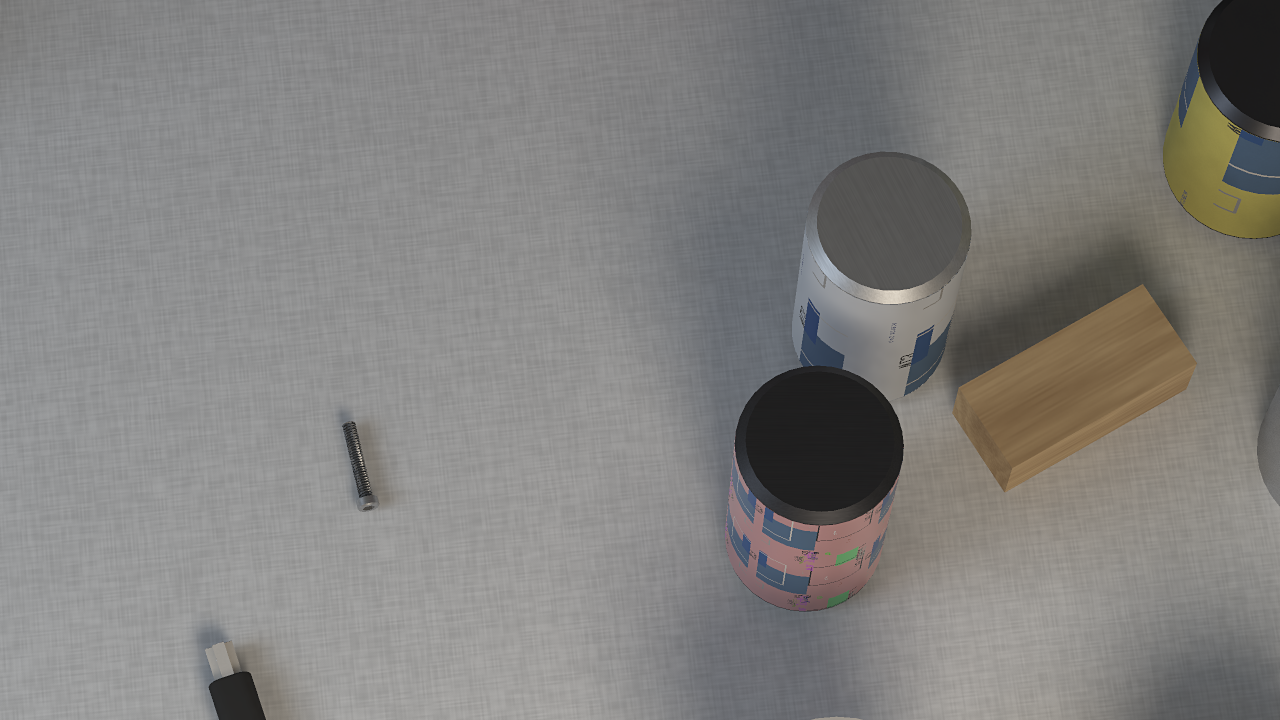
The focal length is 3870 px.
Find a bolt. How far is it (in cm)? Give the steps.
Location: (359, 469)
Opposite edges: (351, 421), (369, 510)
Span in pixels = √((369 - 351)² + (510 - 421)²) = 91 px
Actual span ≈ 4.0 cm
Depth = focal length × actual span / span in pixels = 3870 × 4.0 / 91 = 170.1 cm
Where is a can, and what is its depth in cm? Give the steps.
Location: (881, 270)
Opposite edges: (801, 254), (958, 291)
Span in pixels = √((958 - 801)² + (291 - 254)²) = 161 px
Actual span ≈ 6.5 cm
Depth = focal length × actual span / span in pixels = 3870 × 6.5 / 161 = 156.2 cm
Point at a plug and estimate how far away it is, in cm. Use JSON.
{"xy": [232, 685], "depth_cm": 158.1}
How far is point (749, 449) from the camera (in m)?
1.506
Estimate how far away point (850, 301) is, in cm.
154.1
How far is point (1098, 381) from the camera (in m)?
1.615
